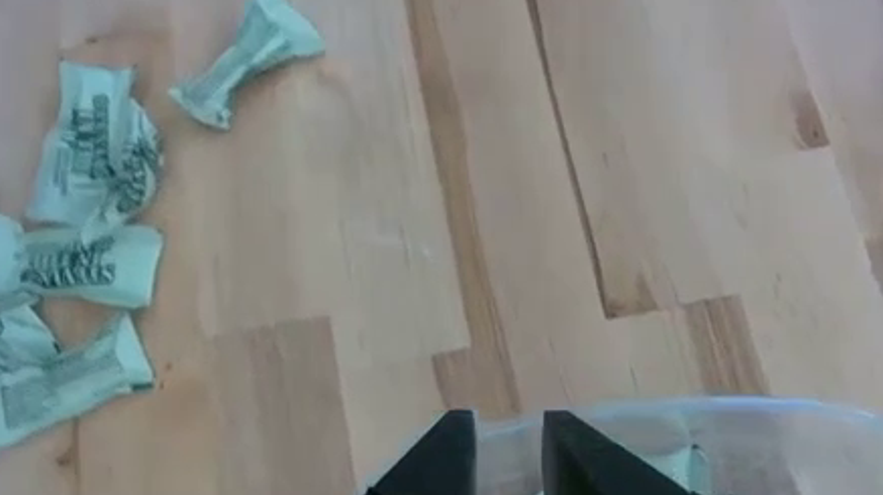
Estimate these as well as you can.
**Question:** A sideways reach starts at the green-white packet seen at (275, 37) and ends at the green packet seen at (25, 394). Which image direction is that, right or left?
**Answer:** left

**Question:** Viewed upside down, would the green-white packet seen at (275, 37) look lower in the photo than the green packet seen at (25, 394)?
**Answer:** yes

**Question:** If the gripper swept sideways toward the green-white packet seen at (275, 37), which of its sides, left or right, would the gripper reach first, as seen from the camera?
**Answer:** right

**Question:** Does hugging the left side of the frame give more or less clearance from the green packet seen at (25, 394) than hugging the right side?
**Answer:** less

